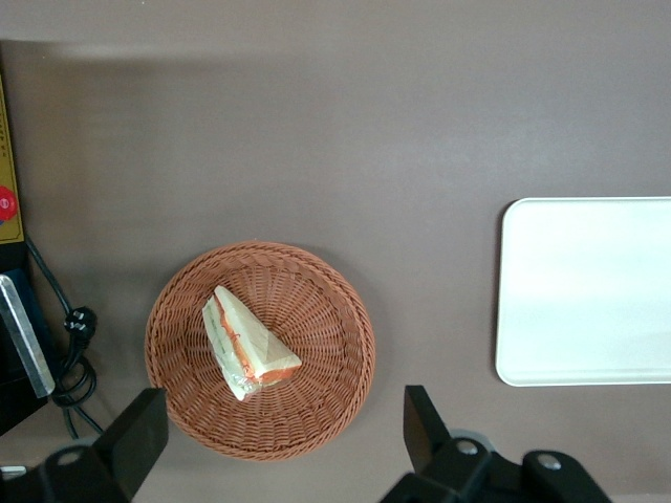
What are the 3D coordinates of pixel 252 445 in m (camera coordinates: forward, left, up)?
(0.543, 0.116, -0.253)

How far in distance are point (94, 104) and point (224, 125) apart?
0.169 meters

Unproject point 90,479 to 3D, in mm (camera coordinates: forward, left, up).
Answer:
(90, 55, -49)

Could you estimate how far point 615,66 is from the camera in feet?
1.718

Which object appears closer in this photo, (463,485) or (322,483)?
(463,485)

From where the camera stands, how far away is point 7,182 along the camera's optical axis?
504 mm

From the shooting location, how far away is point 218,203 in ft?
1.775

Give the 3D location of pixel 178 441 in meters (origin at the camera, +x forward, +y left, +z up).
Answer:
(0.590, 0.233, -0.269)

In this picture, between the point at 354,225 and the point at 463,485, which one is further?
the point at 354,225

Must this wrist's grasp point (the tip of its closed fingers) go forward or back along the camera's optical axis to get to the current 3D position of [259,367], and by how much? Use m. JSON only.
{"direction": "forward", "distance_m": 0.280}

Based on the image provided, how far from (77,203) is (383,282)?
1.391ft

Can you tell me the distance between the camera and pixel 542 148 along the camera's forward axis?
53.7 centimetres

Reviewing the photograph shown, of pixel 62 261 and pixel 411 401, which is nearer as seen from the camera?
pixel 411 401

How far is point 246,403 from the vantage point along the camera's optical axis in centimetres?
57.0

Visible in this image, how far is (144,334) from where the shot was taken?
22.30 inches

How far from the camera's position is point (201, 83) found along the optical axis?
20.45 inches

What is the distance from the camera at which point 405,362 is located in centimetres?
57.7

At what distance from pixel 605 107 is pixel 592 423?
44.7 centimetres

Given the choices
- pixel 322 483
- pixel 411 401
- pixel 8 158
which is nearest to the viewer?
pixel 411 401

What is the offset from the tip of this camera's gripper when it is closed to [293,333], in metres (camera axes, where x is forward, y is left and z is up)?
(0.384, 0.049, -0.051)

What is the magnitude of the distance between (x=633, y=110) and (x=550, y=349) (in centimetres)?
33.8

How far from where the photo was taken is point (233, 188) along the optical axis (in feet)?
1.767

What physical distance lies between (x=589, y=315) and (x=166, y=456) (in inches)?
25.27

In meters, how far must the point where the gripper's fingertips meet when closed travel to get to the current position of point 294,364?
0.374

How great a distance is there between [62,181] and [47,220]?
0.186 ft

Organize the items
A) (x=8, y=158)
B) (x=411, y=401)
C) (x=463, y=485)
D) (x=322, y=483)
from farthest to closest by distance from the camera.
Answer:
(x=322, y=483), (x=8, y=158), (x=411, y=401), (x=463, y=485)

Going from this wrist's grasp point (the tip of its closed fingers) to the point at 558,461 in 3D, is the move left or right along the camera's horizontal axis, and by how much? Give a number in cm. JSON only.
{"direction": "right", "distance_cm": 6.4}
